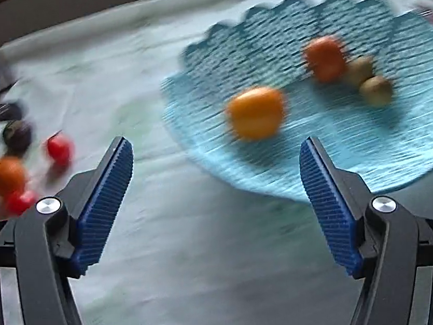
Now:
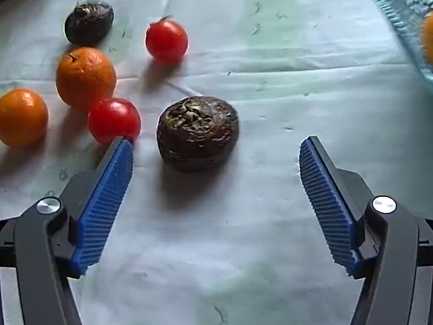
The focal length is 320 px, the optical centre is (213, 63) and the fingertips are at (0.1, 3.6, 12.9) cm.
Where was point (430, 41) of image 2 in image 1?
[231, 123]
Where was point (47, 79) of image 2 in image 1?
out of view
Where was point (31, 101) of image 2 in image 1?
out of view
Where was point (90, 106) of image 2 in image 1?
[12, 198]
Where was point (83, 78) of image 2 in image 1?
[6, 177]
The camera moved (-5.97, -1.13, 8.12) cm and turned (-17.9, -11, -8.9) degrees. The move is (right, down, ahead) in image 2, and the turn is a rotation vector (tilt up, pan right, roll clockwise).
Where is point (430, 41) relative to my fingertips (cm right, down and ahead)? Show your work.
Same point in image 1: (231, 123)
Lens distortion: too large to triangulate
Estimated depth ≈ 14.0 cm
Right of the camera ≈ 11.4 cm
Down from the camera ≈ -1.2 cm
From the fingertips = (right, down, depth) - fingertips = (11.4, -1.2, 14.0) - (0.1, 3.6, 12.9) = (11.3, -4.8, 1.1) cm
Between the fingers? no
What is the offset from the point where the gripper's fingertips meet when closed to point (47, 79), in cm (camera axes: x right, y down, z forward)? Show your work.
Same point in image 1: out of view, so can't triangulate
Estimated depth ≈ 22.6 cm
Right of the camera ≈ -12.9 cm
Down from the camera ≈ 1.2 cm
From the fingertips = (right, down, depth) - fingertips = (-12.9, 1.2, 22.6) - (0.1, 3.6, 12.9) = (-13.0, -2.4, 9.7) cm
Between the fingers? no
